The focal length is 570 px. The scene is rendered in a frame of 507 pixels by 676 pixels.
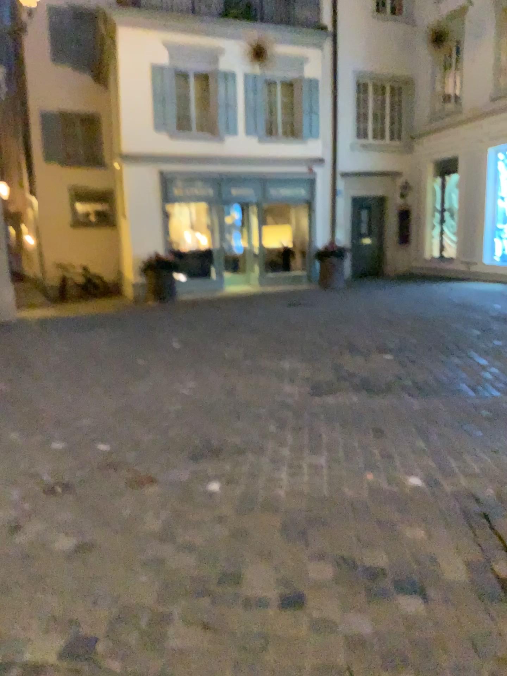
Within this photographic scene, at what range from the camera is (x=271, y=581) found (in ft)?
6.91

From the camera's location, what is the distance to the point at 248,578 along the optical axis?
2129 millimetres

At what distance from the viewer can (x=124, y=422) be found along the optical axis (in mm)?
3936

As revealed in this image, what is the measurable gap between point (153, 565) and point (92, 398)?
2515 millimetres

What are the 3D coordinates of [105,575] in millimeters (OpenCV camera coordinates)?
(-562, 939, 2168)

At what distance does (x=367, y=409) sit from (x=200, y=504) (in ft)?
5.82

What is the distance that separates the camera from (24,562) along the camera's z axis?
7.43 ft

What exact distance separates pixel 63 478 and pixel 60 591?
1.00 metres

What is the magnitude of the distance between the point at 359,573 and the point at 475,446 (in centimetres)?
151

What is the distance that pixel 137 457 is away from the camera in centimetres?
330

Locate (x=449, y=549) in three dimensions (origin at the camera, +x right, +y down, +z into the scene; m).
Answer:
(0.79, 0.88, 2.27)

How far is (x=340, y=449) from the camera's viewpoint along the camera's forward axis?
10.9 ft

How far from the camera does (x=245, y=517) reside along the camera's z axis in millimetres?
2553

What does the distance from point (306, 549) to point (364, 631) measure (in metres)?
0.48

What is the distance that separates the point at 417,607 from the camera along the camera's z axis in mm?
1945

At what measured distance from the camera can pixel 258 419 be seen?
154 inches

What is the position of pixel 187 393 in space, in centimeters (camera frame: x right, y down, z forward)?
(-53, 52, 464)
